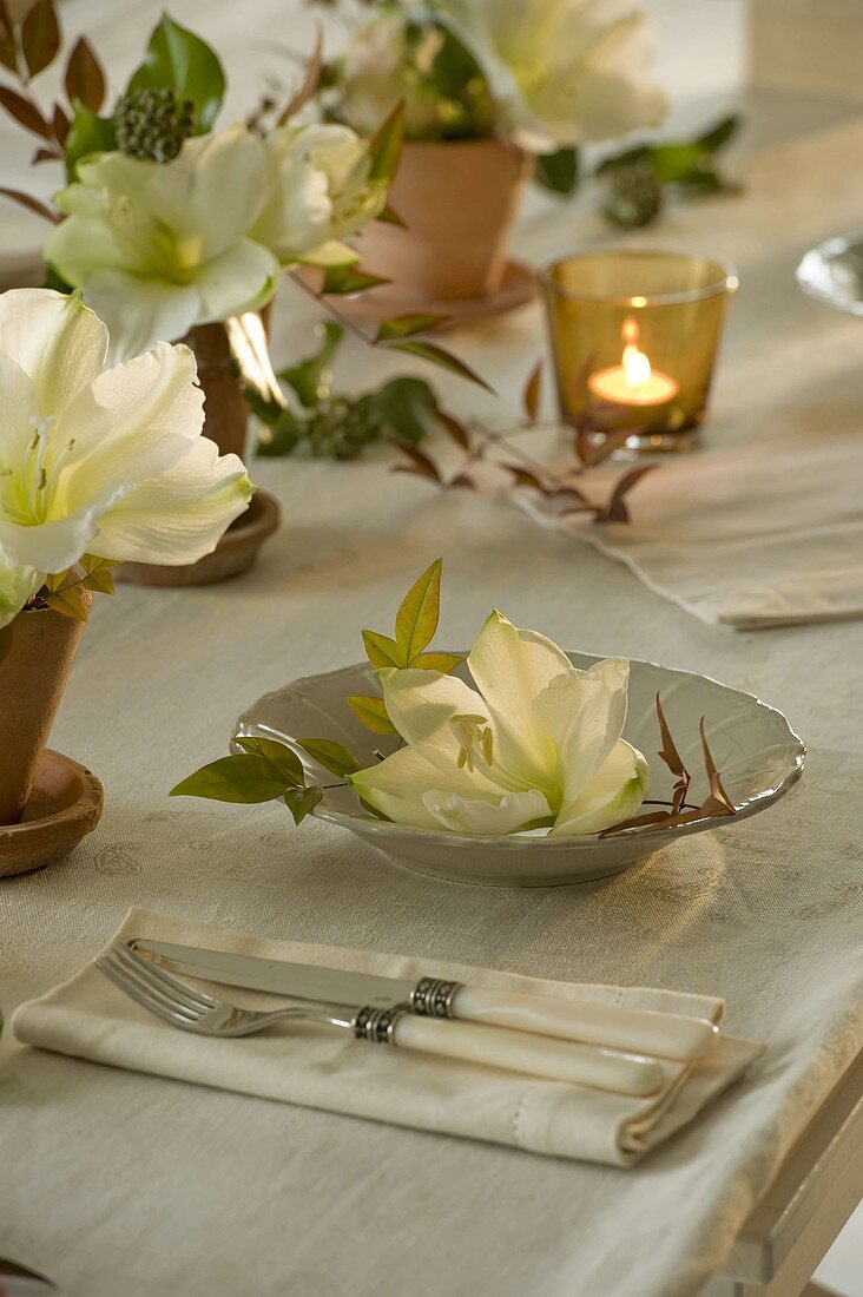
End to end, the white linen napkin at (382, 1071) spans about 22.2 centimetres.
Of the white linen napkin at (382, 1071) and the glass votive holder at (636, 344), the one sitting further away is the glass votive holder.
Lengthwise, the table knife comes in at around 19.2 centimetres.
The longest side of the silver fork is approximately 18.6 centimetres.
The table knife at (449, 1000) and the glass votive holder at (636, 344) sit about 61.1 centimetres from each other.
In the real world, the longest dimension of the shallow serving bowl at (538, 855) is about 20.8 centimetres.
